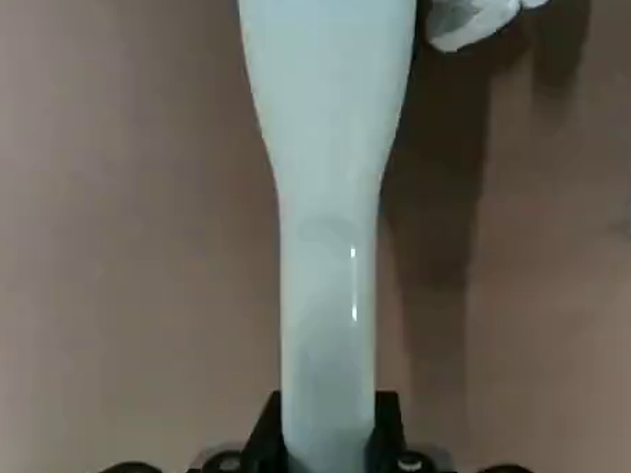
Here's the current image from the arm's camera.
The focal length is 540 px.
Now determine: point x=389, y=245 or point x=348, y=455, which is farther from the camera? Use a full sentence. Answer: As for point x=389, y=245 and point x=348, y=455, the farther away is point x=389, y=245.
i need the depth for point x=524, y=41
Use a full sentence. Answer: The z-distance from the camera to point x=524, y=41 is 15.8 centimetres.
What's the camera depth reading for point x=0, y=43? Use a full sentence. Answer: The camera sees point x=0, y=43 at a depth of 17.9 centimetres.
